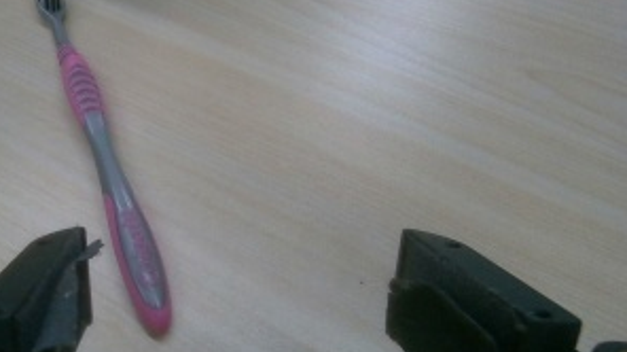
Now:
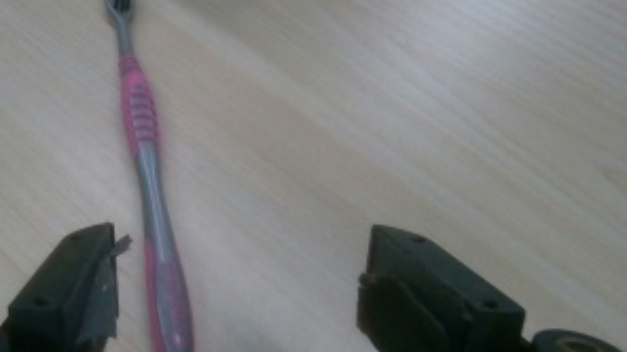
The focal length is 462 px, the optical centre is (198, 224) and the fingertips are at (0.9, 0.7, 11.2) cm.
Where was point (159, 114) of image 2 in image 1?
[102, 89]
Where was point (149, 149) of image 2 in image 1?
[95, 118]
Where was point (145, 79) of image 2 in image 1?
[82, 61]
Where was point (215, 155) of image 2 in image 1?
[161, 118]
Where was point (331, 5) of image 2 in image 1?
out of view
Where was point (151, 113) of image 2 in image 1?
[93, 87]
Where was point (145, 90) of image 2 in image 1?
[83, 68]
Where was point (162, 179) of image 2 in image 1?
[113, 145]
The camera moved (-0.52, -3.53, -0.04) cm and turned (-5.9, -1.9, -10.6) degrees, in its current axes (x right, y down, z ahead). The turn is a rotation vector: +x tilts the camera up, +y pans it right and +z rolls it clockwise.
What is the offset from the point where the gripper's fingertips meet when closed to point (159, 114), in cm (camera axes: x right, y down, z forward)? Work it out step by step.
In image 1: (102, 89)
Lens distortion: small
With the camera's turn undone = (102, 89) rotated by (5.9, 1.9, 10.6) degrees = (146, 22)
Disparity in y = 22 - 114 = -92 px
Pixels from centre = 22 - 224 = -202 px
Depth = (focal length * move down - pixels from centre * move ahead) / disparity = (462 * (-3.53) - (-202) * (-0.04)) / (-92) = (-1630.86 - 8.08) / (-92) = -1638.94 / (-92) = 17.8 cm
Right of the camera = (x - centre x) * depth / focal length = (159 - 198) * 17.8 / 462 = -1.5 cm
Down from the camera = (y - centre y) * depth / focal length = (114 - 224) * 17.8 / 462 = -4.2 cm
Offset = (right, down, depth) - fingertips = (-1.5, -4.2, 17.8) - (0.9, 0.7, 11.2) = (-2.4, -4.9, 6.6) cm
Between the fingers? no
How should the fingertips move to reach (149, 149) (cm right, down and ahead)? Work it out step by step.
In image 1: (95, 118)
Lens distortion: small
With the camera's turn undone = (95, 118) rotated by (5.9, 1.9, 10.6) degrees = (134, 51)
Disparity in y = 51 - 149 = -98 px
Pixels from centre = 51 - 224 = -173 px
Depth = (focal length * move down - pixels from centre * move ahead) / disparity = (462 * (-3.53) - (-173) * (-0.04)) / (-98) = (-1630.86 - 6.92) / (-98) = -1637.78 / (-98) = 16.7 cm
Right of the camera = (x - centre x) * depth / focal length = (149 - 198) * 16.7 / 462 = -1.8 cm
Down from the camera = (y - centre y) * depth / focal length = (149 - 224) * 16.7 / 462 = -2.7 cm
Offset = (right, down, depth) - fingertips = (-1.8, -2.7, 16.7) - (0.9, 0.7, 11.2) = (-2.7, -3.4, 5.5) cm
Between the fingers? no
